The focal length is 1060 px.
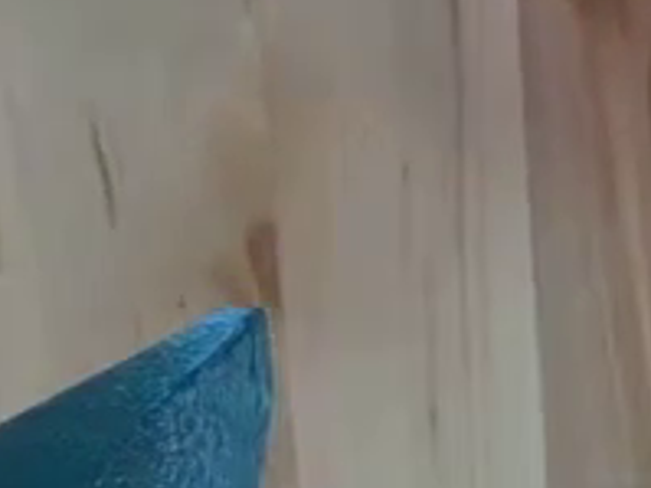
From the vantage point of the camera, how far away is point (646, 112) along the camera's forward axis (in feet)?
0.604

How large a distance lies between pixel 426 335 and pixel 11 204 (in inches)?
2.84

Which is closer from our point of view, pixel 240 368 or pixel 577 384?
pixel 240 368

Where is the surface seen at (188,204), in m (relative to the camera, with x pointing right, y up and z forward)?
(-0.022, 0.007, 0.188)

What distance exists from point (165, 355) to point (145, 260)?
0.092 m

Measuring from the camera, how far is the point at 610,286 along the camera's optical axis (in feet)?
0.617

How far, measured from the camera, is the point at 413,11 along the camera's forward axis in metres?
0.183

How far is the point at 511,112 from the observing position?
0.185 m

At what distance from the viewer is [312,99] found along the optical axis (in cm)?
18.5

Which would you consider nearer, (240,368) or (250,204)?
(240,368)

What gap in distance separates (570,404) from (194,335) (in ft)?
0.348

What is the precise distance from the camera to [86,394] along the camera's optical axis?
0.298 feet

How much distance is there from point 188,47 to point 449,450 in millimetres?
84

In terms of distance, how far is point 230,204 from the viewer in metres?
0.188

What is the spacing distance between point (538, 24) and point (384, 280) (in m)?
0.053

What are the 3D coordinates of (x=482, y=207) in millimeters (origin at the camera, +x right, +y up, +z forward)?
(28, 6, 187)

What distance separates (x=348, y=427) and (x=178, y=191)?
0.050 m

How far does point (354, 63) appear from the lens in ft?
0.604

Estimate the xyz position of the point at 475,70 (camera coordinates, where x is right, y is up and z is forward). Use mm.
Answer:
(27, 30, 184)

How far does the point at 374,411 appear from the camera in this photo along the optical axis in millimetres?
192
